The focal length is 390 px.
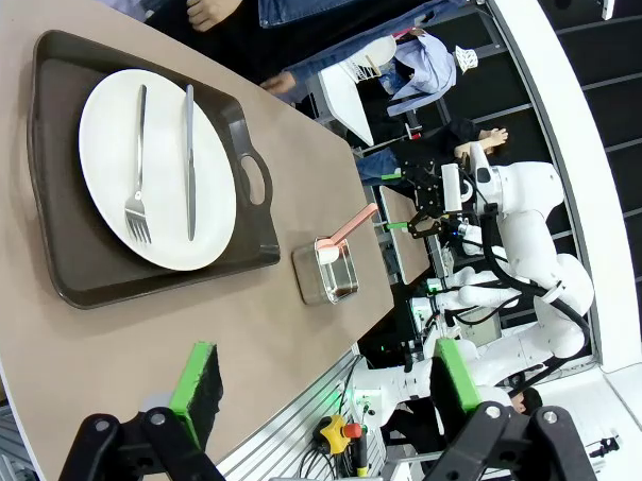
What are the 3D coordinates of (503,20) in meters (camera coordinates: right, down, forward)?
(2.335, -2.824, 4.009)

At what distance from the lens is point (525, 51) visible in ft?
12.791

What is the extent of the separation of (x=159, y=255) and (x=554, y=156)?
483.0 cm

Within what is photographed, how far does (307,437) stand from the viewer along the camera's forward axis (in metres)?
0.834

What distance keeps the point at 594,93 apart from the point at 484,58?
1.532 m

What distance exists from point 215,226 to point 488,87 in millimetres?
4961

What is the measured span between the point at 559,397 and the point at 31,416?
4.782m

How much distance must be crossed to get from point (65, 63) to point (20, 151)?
0.126 m

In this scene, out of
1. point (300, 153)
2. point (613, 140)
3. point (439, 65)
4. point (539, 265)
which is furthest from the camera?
point (613, 140)

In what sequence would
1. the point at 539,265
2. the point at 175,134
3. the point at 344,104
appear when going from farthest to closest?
the point at 344,104, the point at 539,265, the point at 175,134

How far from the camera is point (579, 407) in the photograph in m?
3.218

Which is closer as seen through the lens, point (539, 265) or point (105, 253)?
point (105, 253)

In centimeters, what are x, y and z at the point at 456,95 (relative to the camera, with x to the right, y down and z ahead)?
(177.8, -191.3, 462.2)

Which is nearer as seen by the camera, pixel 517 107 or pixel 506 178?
pixel 506 178

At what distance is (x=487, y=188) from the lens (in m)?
0.615

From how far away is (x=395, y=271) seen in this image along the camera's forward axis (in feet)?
7.406

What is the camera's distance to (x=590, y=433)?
2720 mm

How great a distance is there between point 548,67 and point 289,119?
4.474 metres

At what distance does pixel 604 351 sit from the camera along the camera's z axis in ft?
11.961

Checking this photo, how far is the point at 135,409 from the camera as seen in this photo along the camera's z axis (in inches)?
12.49

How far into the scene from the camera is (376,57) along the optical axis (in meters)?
1.703

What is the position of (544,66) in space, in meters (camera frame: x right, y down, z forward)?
(2.726, -2.129, 3.826)

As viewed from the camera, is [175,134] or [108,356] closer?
[108,356]
